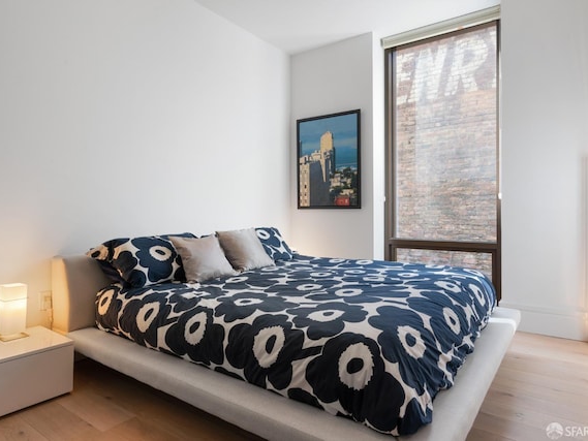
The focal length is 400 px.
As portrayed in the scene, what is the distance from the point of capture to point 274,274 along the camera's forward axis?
277 centimetres

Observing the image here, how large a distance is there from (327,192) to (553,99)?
218 cm

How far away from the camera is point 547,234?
3.33 m

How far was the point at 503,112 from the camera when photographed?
11.5 ft

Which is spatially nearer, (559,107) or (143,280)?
(143,280)

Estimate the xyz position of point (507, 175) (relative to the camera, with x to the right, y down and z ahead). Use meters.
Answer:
(1.86, -0.40, 3.49)

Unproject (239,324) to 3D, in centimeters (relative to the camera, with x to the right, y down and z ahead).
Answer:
(-24, 46, 174)

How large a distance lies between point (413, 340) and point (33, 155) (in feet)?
8.00

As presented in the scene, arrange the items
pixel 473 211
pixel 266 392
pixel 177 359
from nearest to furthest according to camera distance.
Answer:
pixel 266 392
pixel 177 359
pixel 473 211

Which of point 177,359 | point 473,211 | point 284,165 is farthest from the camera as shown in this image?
point 284,165

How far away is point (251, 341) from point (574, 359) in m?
2.41

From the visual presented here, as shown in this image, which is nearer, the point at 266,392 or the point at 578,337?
the point at 266,392

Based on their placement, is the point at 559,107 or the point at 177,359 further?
the point at 559,107

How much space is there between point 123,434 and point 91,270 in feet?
3.60

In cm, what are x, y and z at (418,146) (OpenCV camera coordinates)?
(131, -79, 422)

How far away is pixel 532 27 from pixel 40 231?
4071mm

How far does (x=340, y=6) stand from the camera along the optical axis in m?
3.59

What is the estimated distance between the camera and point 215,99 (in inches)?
146

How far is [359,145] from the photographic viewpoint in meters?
4.21

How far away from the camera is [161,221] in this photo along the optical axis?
321 cm

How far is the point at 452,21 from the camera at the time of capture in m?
3.85

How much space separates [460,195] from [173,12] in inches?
123

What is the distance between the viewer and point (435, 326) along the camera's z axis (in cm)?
167
